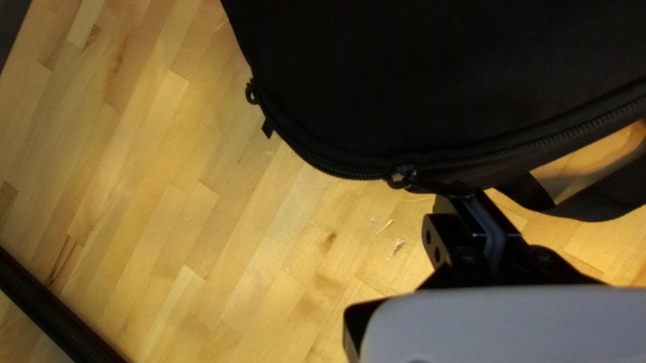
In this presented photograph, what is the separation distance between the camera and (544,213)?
0.809 ft

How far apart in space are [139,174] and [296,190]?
16.8cm

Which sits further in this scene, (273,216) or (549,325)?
(273,216)

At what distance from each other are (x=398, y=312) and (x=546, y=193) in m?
0.218

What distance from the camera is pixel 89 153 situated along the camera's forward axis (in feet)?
1.223

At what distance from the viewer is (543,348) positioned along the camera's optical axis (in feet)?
0.221

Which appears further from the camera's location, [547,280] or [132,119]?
[132,119]

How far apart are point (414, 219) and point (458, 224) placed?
0.142 metres

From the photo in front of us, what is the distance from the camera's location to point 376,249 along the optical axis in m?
0.283

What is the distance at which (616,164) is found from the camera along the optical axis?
0.239 m

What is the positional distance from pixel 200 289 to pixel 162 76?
0.210m

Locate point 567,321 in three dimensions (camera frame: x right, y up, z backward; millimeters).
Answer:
(51, -28, -73)

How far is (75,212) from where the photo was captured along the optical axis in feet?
1.233

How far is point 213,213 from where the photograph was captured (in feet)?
1.074

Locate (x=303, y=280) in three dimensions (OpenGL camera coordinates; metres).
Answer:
(-0.015, -0.079, -0.300)

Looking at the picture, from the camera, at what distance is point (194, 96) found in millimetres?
337

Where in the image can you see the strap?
(595, 205)
